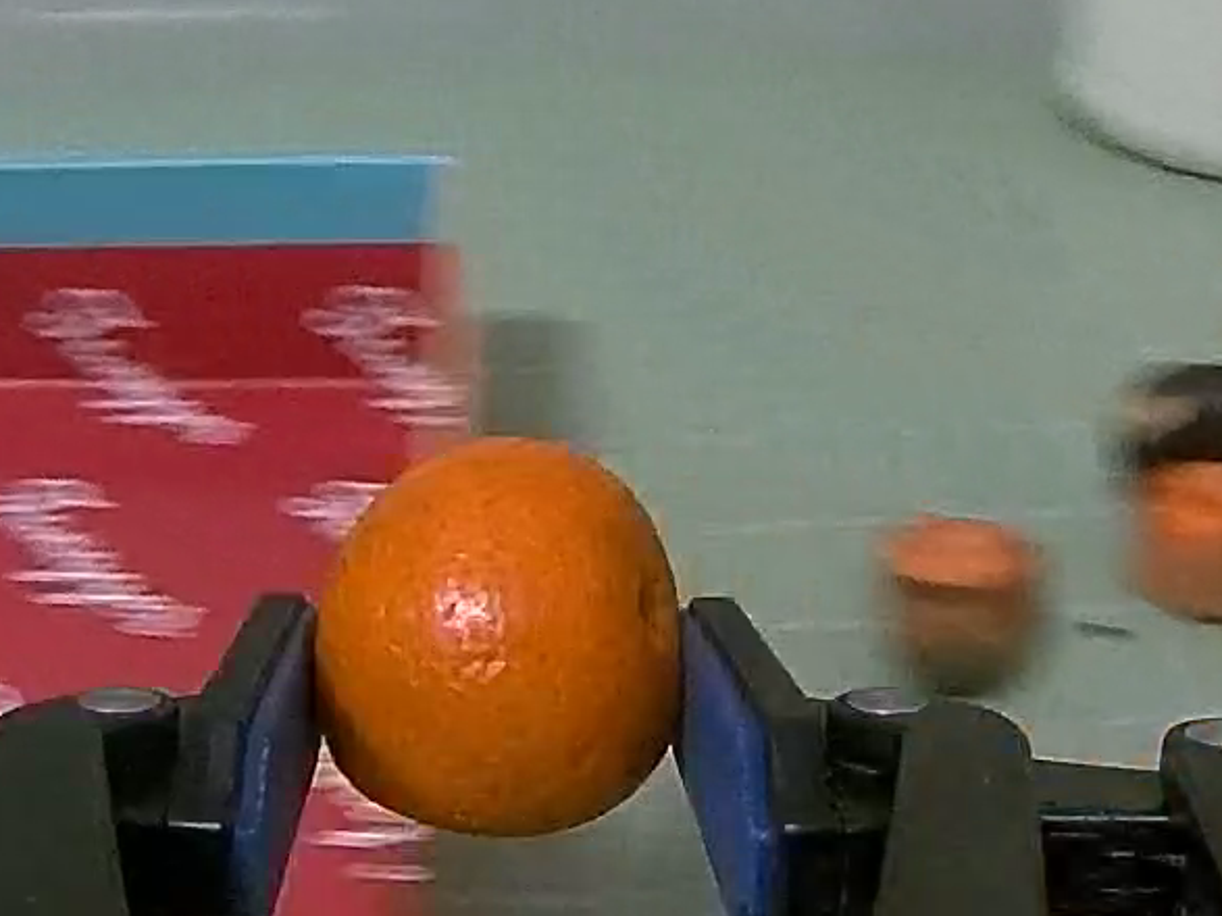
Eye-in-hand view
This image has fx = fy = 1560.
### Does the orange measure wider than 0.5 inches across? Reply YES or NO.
YES

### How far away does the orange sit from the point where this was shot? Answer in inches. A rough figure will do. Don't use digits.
five inches

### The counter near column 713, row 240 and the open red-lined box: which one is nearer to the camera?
the open red-lined box

